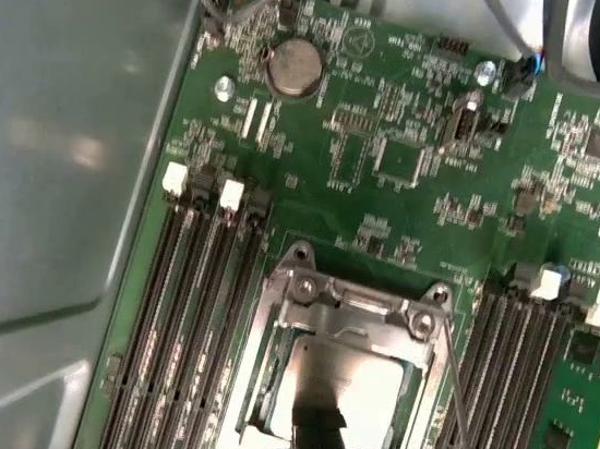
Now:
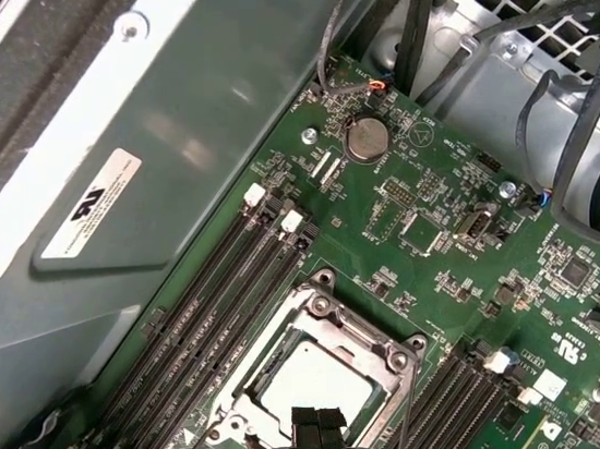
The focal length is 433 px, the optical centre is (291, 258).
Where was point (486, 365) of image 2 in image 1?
[532, 294]
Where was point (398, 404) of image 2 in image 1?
[441, 377]
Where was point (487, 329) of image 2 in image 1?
[517, 250]
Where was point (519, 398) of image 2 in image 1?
[588, 321]
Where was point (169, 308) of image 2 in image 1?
[125, 353]
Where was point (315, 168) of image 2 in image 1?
[244, 125]
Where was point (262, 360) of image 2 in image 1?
[257, 377]
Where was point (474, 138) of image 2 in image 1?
[424, 25]
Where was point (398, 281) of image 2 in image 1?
[391, 228]
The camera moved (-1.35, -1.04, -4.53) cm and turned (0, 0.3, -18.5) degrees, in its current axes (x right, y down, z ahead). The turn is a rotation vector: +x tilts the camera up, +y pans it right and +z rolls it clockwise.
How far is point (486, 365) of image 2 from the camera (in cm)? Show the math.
Match in image 1: (532, 294)
Lens distortion: small
With the camera's turn undone = (532, 294) rotated by (0, -0.3, 18.5) degrees = (505, 368)
Shift in x = 505 - 486 = 19 px
Pixels from centre = 505 - 291 = 214 px
Depth = (focal length * move right - pixels from centre * move ahead) / shift = (433 * (-1.35) - 214 * (-4.53)) / 19 = (-584.55 - (-969.42)) / 19 = 384.87 / 19 = 20.3 cm
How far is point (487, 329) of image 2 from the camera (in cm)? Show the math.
Match in image 1: (517, 250)
Lens distortion: small
With the camera's turn undone = (517, 250) rotated by (0, -0.3, 18.5) degrees = (505, 322)
Shift in x = 505 - 487 = 18 px
Pixels from centre = 505 - 291 = 214 px
Depth = (focal length * move right - pixels from centre * move ahead) / shift = (433 * (-1.35) - 214 * (-4.53)) / 18 = (-584.55 - (-969.42)) / 18 = 384.87 / 18 = 21.4 cm
